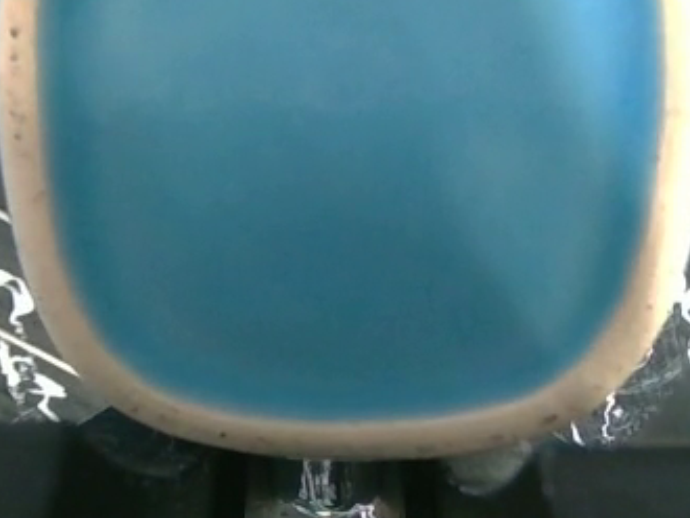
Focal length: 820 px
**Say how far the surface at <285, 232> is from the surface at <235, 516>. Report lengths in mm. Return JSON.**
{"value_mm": 27}

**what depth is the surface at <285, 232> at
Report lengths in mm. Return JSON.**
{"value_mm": 69}

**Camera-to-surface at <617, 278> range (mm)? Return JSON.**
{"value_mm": 70}

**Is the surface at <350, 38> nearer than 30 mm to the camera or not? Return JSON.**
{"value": false}

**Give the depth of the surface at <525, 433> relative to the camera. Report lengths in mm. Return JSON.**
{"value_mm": 74}

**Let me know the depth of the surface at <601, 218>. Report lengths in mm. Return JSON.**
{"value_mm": 69}

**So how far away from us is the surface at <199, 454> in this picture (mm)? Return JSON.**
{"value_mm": 70}

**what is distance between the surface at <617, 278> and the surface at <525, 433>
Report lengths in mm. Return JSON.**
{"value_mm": 16}

